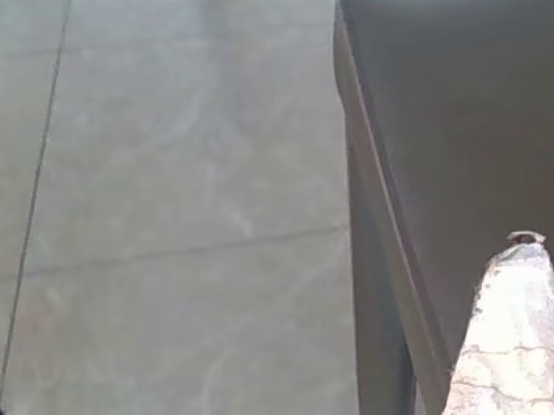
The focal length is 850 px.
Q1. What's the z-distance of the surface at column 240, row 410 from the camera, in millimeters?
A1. From where the picture was taken, the surface at column 240, row 410 is about 976 millimeters away.

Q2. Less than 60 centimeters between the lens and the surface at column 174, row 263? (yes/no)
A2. no

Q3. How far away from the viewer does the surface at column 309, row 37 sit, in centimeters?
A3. In camera coordinates, the surface at column 309, row 37 has a depth of 158.8 centimeters.

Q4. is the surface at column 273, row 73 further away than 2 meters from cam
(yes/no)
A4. no

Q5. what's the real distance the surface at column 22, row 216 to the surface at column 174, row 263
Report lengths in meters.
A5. The actual distance between the surface at column 22, row 216 and the surface at column 174, row 263 is close to 0.250 meters.

